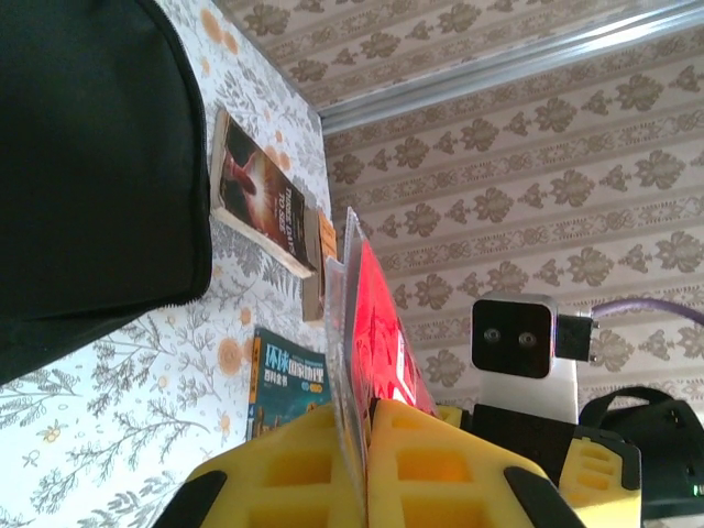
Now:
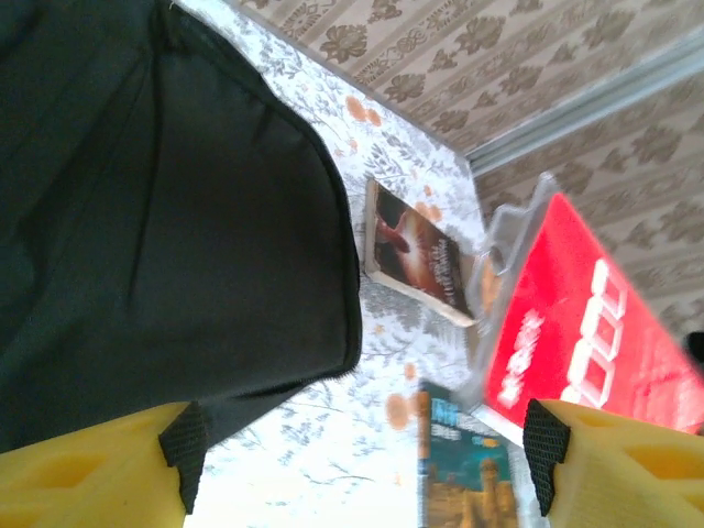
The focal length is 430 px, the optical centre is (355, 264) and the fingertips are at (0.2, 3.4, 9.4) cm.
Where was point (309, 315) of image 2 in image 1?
[151, 234]
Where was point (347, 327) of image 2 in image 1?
[194, 251]
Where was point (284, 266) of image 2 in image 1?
[121, 175]
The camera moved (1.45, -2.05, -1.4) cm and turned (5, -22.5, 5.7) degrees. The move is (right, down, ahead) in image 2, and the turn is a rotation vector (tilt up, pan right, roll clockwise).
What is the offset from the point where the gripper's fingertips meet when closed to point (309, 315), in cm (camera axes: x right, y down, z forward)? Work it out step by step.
Match in image 1: (151, 234)
Lens distortion: small
Corrected for the turn = (151, 234) rotated by (-5, 22.5, -5.7) degrees = (333, 284)
Shift in y = 284 - 315 = -31 px
Pixels from centre = 284 - 264 = 20 px
Depth = (focal length * move down - pixels from centre * move ahead) / shift = (430 * (-2.05) - 20 * (-1.4)) / (-31) = (-881.5 - (-28)) / (-31) = -853.5 / (-31) = 27.5 cm
Right of the camera = (x - centre x) * depth / focal length = (309 - 355) * 27.5 / 430 = -2.9 cm
Down from the camera = (y - centre y) * depth / focal length = (315 - 264) * 27.5 / 430 = 3.3 cm
Offset = (right, down, depth) - fingertips = (-2.9, 3.3, 27.5) - (0.2, 3.4, 9.4) = (-3.1, -0.1, 18.1) cm
Would closing now pinch that exact spot? no
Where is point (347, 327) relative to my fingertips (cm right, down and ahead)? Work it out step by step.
Match in image 1: (194, 251)
Lens distortion: small
Corrected for the turn = (194, 251) rotated by (-5, 22.5, -5.7) degrees = (371, 296)
Shift in y = 296 - 327 = -31 px
Pixels from centre = 296 - 264 = 32 px
Depth = (focal length * move down - pixels from centre * move ahead) / shift = (430 * (-2.05) - 32 * (-1.4)) / (-31) = (-881.5 - (-44.8)) / (-31) = -836.7 / (-31) = 27.0 cm
Right of the camera = (x - centre x) * depth / focal length = (347 - 355) * 27.0 / 430 = -0.5 cm
Down from the camera = (y - centre y) * depth / focal length = (327 - 264) * 27.0 / 430 = 4.0 cm
Offset = (right, down, depth) - fingertips = (-0.5, 4.0, 27.0) - (0.2, 3.4, 9.4) = (-0.7, 0.6, 17.6) cm
Would closing now pinch that exact spot? no
